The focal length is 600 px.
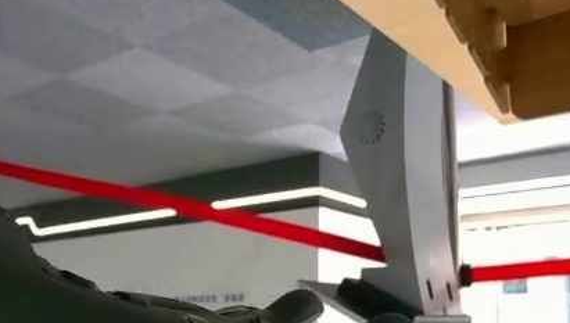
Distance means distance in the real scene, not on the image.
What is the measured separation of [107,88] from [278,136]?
95.1cm

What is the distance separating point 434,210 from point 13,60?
1.83 m

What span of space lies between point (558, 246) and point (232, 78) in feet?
8.29

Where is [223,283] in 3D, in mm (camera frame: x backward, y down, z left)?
(-3883, 783, 377)

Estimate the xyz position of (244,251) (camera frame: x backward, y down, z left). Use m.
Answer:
(-3.840, 0.574, 0.242)

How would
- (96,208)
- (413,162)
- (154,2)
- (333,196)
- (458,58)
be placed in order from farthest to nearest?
(96,208), (333,196), (154,2), (413,162), (458,58)

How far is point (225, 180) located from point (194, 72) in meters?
1.57

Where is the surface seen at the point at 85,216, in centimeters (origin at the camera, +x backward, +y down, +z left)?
(-490.9, 44.0, 151.7)

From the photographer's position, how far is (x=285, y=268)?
3.63 m

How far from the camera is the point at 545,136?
3.22 meters

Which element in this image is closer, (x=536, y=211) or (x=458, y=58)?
(x=458, y=58)

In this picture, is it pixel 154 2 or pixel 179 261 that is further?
pixel 179 261

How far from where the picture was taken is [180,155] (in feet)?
12.43

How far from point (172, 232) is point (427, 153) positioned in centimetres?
300.3

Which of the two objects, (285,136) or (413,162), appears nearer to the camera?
(413,162)

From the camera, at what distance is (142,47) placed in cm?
236.4

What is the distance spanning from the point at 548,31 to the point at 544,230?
3904mm

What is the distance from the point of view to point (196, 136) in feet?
11.16

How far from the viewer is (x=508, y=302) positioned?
3835 mm

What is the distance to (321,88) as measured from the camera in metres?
2.66

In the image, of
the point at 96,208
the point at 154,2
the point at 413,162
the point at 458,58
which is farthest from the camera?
the point at 96,208

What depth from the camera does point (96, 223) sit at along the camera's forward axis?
4792mm

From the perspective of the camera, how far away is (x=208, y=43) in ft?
7.53
